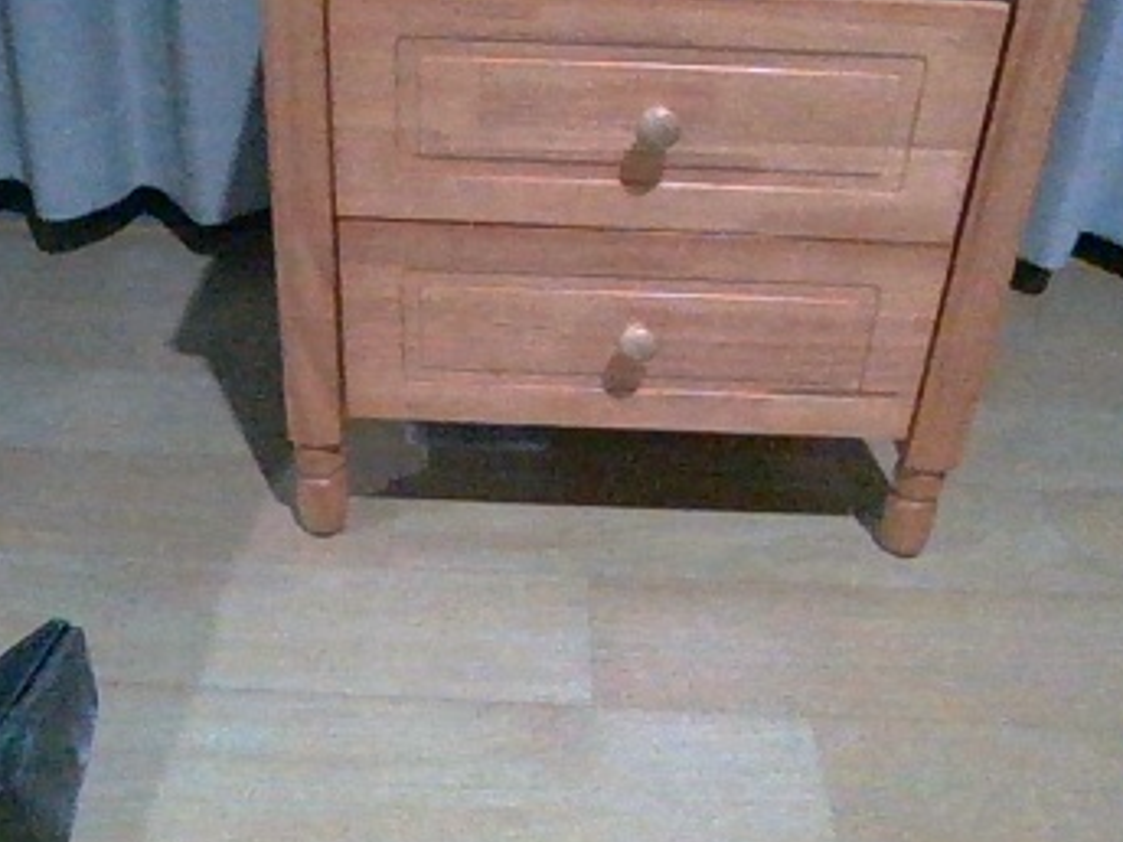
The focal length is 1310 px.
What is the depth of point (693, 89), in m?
0.712
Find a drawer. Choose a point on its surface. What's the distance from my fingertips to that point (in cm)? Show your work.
Where the fingertips would meet: at (606, 682), depth ≈ 10.2 cm
Drawer: at (497, 102), depth ≈ 72.1 cm
Forward = object depth - fingertip depth = 72.1 - 10.2 = 61.9 cm
Right of the fingertips ≈ -0.6 cm
Down from the fingertips ≈ -19.0 cm
Distance = √(forward² + right² + down²) = √(61.9² + (-0.6)² + (-19.0)²) = 64.8 cm
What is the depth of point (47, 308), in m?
1.180
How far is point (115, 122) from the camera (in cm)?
115.5
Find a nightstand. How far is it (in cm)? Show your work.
Pixel: (670, 31)
Edge pixels: (268, 123), (1044, 149)
Span in the image = √((1044 - 268)² + (149 - 123)²) = 776 px
Physical span ≈ 43.0 cm
Depth = focal length · physical span / span in the image = 1310 · 43.0 / 776 = 72.6 cm
